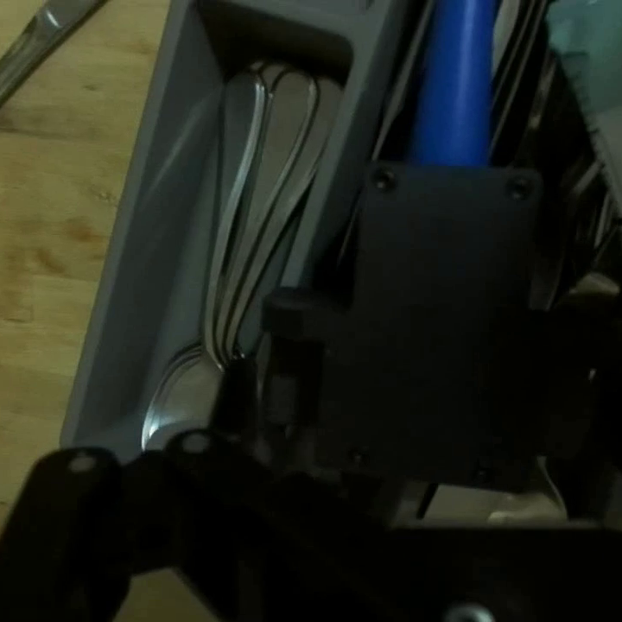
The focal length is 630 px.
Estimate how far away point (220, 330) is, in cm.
24.3
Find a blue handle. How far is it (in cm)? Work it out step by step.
Position in the image: (451, 136)
Edges: (423, 81), (491, 83)
Apparent size = sqrt((491 - 423)^2 + (83 - 81)^2) = 68 px
Real size: about 1.8 cm
Distance = focal length * real size / apparent size = 630 * 1.8 / 68 = 16.7 cm
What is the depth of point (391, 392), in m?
0.170
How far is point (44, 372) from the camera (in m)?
0.301
